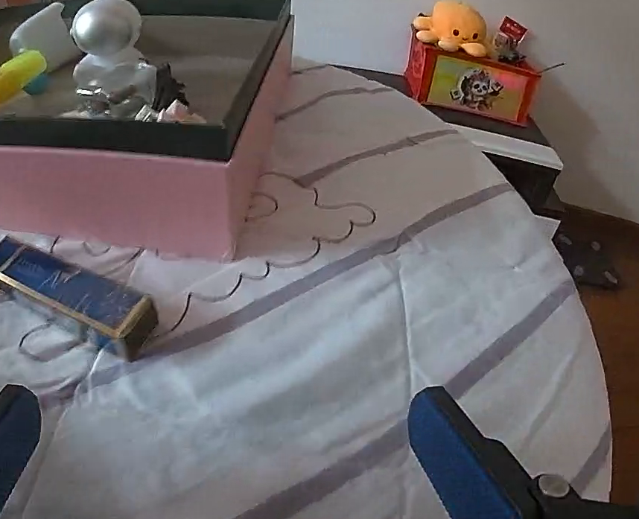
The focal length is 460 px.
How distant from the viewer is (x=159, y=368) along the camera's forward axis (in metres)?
0.14

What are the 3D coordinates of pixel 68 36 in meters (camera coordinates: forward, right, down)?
(0.296, -0.191, -0.182)

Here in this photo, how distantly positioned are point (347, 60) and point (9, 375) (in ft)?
4.10

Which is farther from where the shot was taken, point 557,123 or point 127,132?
point 557,123

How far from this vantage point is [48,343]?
13.8 cm

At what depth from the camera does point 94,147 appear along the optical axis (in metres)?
0.15

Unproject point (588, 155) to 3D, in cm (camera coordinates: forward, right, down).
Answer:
(134.9, 93.9, -34.3)

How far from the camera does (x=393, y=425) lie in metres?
0.14

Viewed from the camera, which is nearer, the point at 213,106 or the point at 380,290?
the point at 380,290

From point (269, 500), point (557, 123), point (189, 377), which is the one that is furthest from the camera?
point (557, 123)

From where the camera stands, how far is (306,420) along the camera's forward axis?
132 millimetres

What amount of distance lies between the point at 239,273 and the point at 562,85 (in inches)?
55.46

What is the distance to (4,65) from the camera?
0.22 meters

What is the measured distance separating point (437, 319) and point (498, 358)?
28 mm

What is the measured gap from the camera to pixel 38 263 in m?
0.15

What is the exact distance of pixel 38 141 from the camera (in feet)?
0.48

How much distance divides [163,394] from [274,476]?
4.3 cm

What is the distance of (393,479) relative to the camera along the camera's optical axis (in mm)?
122

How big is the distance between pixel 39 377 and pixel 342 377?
0.10 meters

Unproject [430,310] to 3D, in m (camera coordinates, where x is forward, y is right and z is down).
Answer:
(0.172, 0.043, 0.019)

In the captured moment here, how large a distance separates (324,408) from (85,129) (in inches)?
4.92

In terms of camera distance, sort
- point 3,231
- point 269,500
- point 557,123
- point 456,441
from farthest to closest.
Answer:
point 557,123, point 3,231, point 269,500, point 456,441

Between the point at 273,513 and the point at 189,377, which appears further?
the point at 189,377
